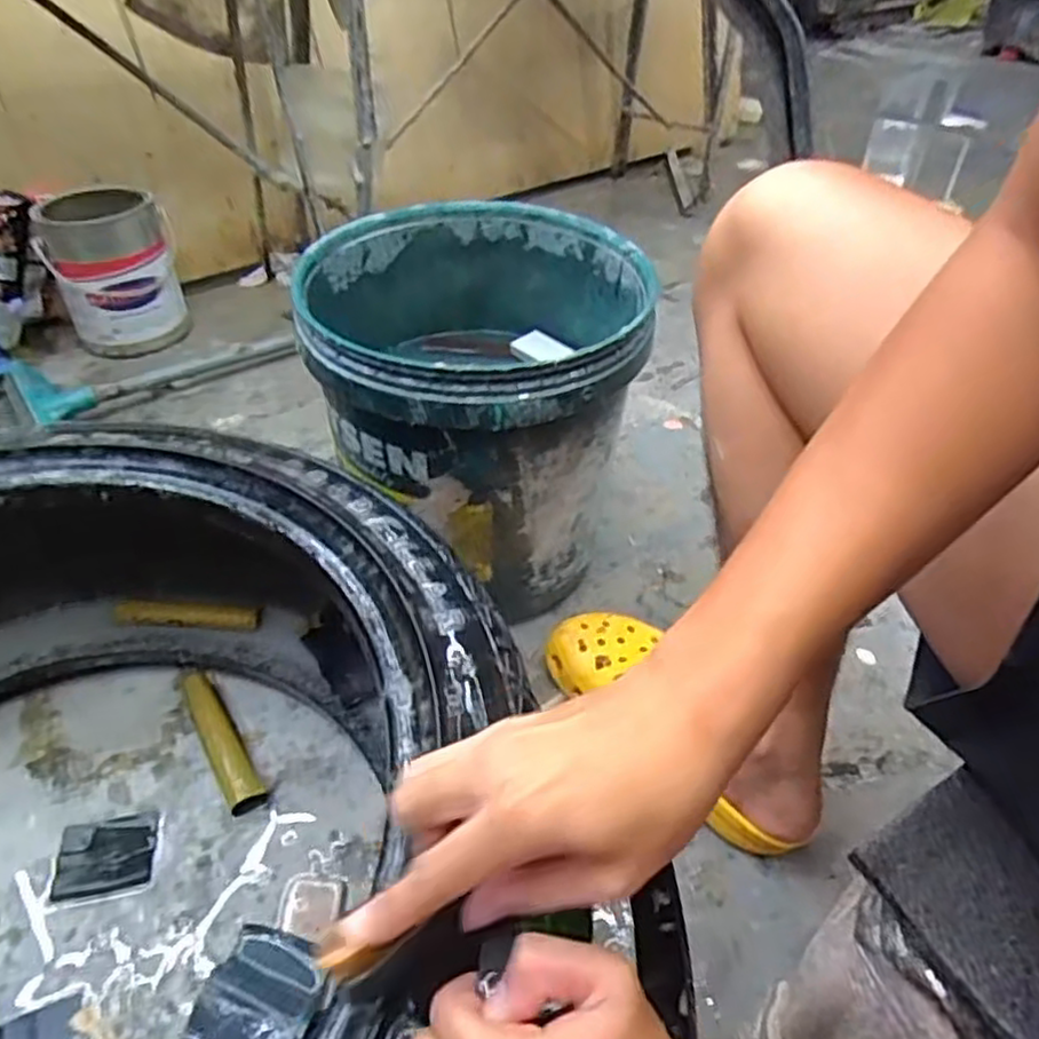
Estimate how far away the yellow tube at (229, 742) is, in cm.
67.5
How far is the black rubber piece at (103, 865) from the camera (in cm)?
60.4
